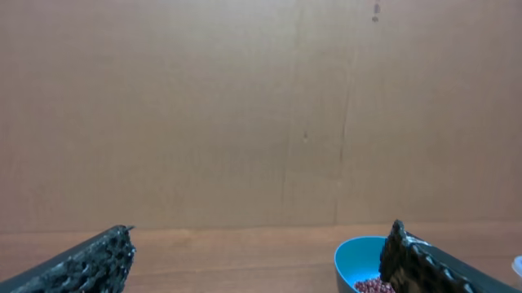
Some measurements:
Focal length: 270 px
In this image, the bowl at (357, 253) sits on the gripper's right.
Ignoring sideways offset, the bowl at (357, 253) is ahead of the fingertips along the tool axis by 23 cm.
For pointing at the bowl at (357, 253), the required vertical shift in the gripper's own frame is down.
